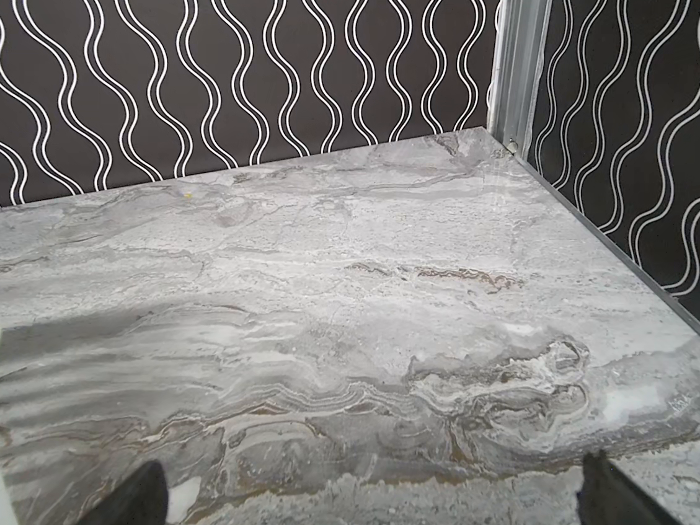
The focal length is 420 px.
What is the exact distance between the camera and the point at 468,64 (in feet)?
1.50

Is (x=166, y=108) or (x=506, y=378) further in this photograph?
(x=166, y=108)

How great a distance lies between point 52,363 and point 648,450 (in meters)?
0.33

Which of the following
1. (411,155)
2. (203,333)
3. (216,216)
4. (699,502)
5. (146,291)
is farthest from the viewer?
(411,155)

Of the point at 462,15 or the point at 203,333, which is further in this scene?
the point at 462,15

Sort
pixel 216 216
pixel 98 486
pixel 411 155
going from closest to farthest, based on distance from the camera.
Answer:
1. pixel 98 486
2. pixel 216 216
3. pixel 411 155

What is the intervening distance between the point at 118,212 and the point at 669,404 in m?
0.43

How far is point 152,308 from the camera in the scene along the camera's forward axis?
0.972 ft

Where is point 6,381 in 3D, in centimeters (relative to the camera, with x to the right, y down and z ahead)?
(-20.2, 6.5, 26.2)

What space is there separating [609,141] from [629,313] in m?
0.18

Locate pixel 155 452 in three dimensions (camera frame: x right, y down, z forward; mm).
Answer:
(-97, 89, 219)

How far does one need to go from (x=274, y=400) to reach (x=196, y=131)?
32.1 cm

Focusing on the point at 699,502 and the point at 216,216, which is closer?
the point at 699,502

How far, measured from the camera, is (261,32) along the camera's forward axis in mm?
409

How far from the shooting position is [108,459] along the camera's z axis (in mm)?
219

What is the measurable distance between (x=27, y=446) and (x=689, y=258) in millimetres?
435

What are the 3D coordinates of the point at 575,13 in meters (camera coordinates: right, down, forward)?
(0.211, -0.219, 0.368)

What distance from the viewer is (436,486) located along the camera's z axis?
0.19 meters

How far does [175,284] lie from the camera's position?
313 millimetres

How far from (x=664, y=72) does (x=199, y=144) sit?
0.43 m

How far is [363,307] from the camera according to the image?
0.28 meters

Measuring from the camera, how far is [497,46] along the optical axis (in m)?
0.45

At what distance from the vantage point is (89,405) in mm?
244
